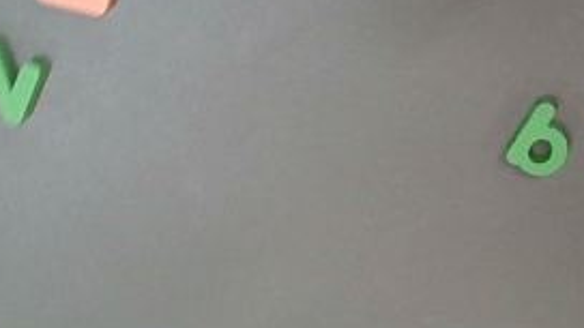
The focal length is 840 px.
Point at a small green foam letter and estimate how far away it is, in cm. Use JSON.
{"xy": [537, 151], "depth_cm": 37.8}
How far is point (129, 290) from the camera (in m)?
0.404
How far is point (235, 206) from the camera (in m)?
0.391
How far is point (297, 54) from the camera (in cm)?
37.0
